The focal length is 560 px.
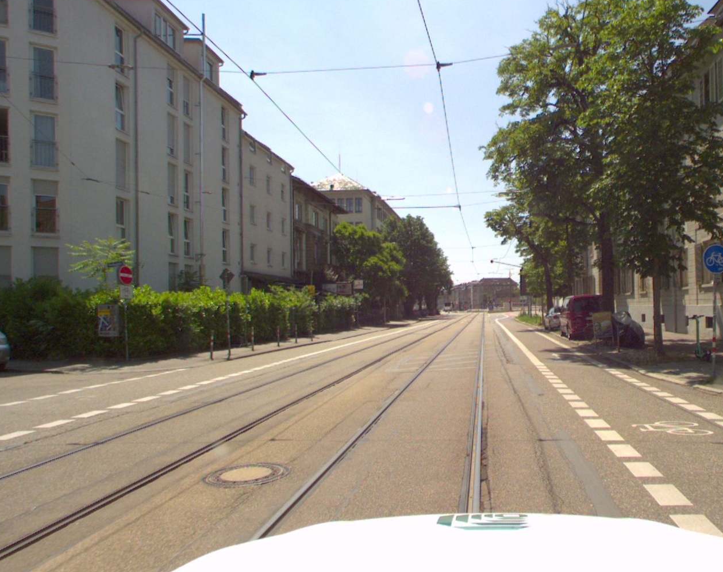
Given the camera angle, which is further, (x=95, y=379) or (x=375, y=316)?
(x=375, y=316)

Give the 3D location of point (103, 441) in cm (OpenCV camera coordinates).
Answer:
(-287, 179, 716)

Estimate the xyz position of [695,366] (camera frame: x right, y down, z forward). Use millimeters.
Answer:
(8258, 1958, 12376)

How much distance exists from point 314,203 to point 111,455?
2097 inches

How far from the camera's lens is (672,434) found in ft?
19.3

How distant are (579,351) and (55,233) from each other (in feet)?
70.4

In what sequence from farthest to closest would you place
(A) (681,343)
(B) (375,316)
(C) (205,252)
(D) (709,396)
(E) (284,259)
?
(B) (375,316)
(E) (284,259)
(C) (205,252)
(A) (681,343)
(D) (709,396)

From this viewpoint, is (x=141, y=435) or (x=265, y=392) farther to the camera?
(x=265, y=392)

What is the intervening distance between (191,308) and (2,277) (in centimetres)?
847

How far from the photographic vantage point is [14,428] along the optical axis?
8719mm

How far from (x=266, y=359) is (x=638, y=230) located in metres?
12.2

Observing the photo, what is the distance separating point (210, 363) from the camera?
19.0m

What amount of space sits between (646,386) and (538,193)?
10.4 meters

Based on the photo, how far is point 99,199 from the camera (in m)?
27.7

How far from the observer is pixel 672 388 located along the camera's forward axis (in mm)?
9787

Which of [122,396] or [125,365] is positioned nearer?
[122,396]

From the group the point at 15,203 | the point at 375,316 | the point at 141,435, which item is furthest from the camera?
the point at 375,316

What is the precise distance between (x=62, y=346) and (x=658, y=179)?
1994 cm

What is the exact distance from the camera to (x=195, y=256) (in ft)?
117

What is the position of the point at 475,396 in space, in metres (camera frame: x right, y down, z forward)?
(2.02, 1.89, 9.40)

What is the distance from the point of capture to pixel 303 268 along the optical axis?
182 ft

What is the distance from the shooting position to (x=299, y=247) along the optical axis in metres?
54.9

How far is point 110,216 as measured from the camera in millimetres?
28320
